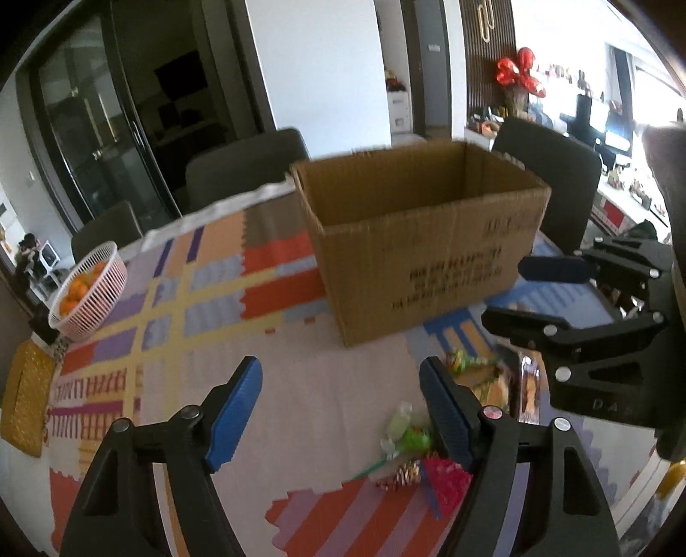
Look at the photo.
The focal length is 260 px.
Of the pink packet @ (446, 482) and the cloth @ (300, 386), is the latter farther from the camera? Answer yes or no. Yes.
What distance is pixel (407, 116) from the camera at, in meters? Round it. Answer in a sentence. The camera is separated from pixel (407, 116) by 2.92 m.
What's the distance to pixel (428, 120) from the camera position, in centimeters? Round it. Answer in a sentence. From where the picture was taken, pixel (428, 120) is about 293 cm away.
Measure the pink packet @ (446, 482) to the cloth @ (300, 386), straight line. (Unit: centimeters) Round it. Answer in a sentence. Taking depth into account, the pink packet @ (446, 482) and the cloth @ (300, 386) are 17 cm apart.
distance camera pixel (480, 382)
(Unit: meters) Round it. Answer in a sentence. The camera sees pixel (480, 382) at a depth of 0.23 m.
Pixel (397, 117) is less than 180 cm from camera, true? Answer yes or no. No.
